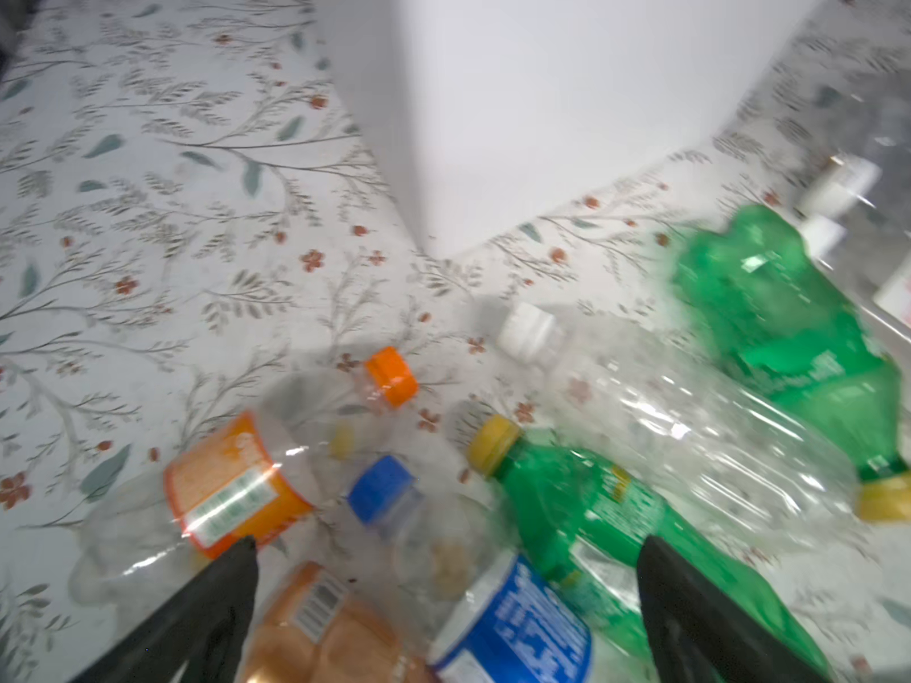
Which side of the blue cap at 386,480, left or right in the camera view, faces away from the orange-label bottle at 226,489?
right
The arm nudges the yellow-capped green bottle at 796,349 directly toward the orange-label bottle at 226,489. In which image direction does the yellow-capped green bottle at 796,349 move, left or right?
left
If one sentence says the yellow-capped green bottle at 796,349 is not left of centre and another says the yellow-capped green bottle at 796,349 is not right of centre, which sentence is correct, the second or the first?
the first
